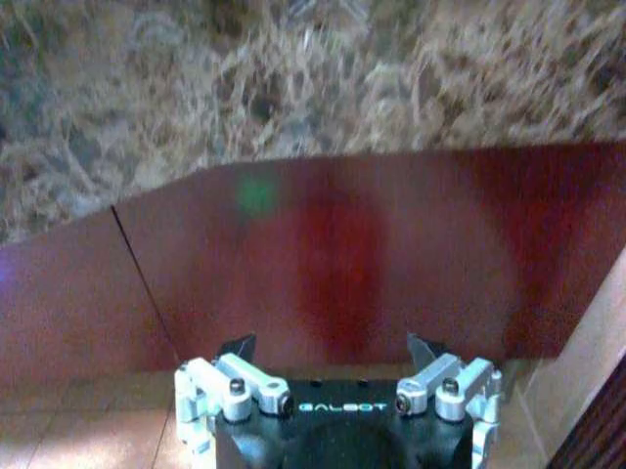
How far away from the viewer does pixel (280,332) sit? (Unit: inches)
22.5 in
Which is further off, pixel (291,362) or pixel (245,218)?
pixel (291,362)
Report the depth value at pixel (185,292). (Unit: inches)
20.6 in
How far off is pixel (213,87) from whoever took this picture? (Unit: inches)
12.2 in
